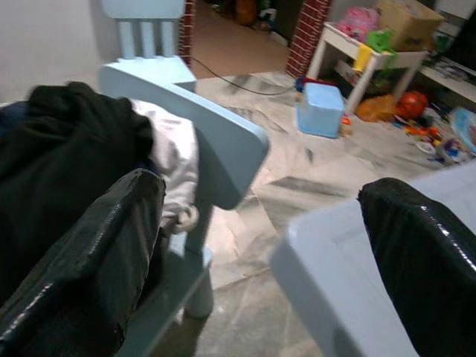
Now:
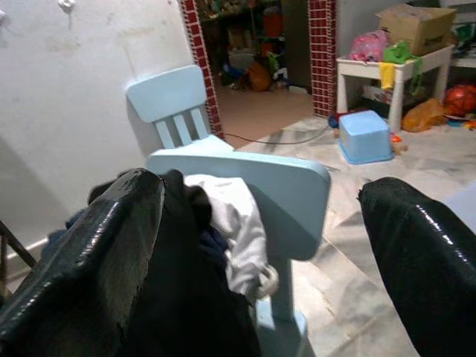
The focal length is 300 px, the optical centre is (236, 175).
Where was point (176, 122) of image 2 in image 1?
[143, 28]
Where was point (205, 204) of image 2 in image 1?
[148, 138]
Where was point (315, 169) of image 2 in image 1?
[259, 136]
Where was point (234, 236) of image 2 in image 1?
[168, 174]
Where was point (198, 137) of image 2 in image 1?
[162, 53]
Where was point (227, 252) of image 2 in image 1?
hidden
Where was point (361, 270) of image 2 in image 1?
[274, 226]
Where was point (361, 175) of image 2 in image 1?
[304, 144]
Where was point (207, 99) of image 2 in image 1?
[183, 15]
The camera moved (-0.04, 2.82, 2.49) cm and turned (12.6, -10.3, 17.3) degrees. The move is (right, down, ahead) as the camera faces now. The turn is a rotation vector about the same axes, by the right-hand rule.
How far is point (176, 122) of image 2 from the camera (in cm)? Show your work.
In image 1: (143, 28)
Lens distortion: small
Without the rotation = (143, 28) rotated by (-12.6, 10.3, -17.3) degrees = (178, 129)
Shift in y = 129 - 122 = 7 px, too small to triangulate
Estimated depth ≈ 146.9 cm
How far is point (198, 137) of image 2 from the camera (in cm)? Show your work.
In image 1: (162, 53)
Lens distortion: small
Without the rotation = (162, 53) rotated by (-12.6, 10.3, -17.3) degrees = (199, 144)
Shift in y = 144 - 137 = 7 px, too small to triangulate
Estimated depth ≈ 155.9 cm
